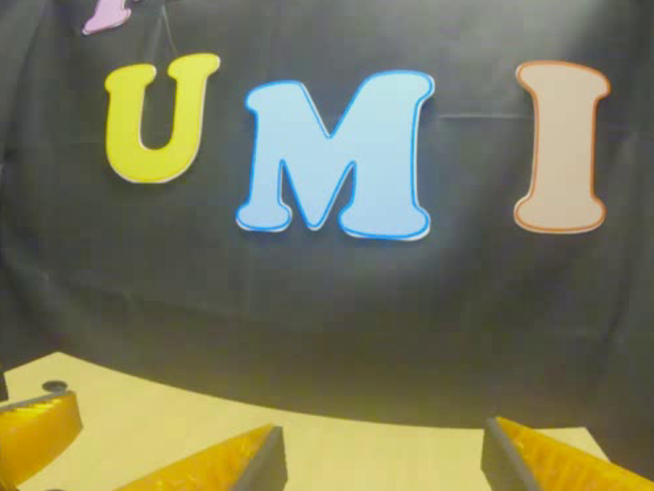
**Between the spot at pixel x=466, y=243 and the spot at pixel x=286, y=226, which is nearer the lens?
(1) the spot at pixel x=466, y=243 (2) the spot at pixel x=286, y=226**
(1) the spot at pixel x=466, y=243

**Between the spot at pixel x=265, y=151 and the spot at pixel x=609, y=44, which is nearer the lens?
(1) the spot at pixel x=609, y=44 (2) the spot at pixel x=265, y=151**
(1) the spot at pixel x=609, y=44

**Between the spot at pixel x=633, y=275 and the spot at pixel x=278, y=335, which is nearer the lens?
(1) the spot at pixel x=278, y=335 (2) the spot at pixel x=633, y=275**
(2) the spot at pixel x=633, y=275

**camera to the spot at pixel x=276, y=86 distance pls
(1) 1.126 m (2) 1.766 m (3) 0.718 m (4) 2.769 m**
(3) 0.718 m

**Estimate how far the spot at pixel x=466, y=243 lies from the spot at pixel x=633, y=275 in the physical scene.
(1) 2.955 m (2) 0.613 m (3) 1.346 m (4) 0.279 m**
(4) 0.279 m

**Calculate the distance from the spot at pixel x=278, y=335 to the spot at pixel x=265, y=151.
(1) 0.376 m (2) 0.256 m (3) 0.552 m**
(1) 0.376 m

